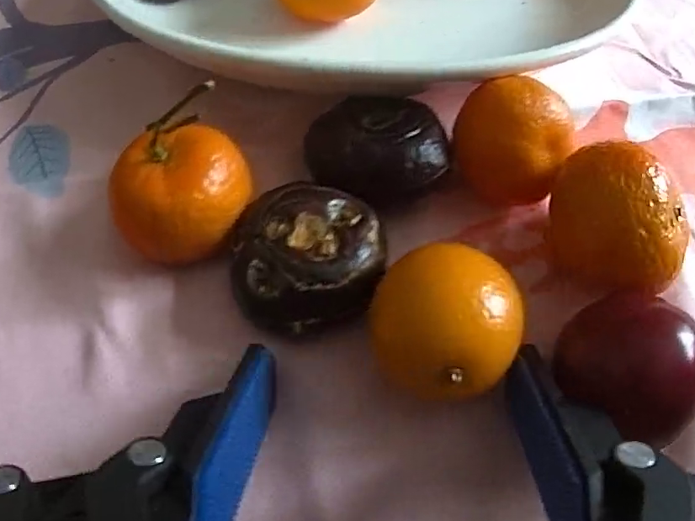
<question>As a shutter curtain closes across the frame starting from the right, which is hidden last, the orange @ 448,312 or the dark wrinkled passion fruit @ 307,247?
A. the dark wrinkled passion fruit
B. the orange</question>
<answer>A</answer>
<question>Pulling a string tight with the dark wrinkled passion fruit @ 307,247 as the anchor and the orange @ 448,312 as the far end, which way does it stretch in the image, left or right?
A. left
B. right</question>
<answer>B</answer>
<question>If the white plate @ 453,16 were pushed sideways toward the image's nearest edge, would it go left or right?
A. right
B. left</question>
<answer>A</answer>
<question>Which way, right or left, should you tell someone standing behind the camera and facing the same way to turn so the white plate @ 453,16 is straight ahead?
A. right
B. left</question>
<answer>A</answer>
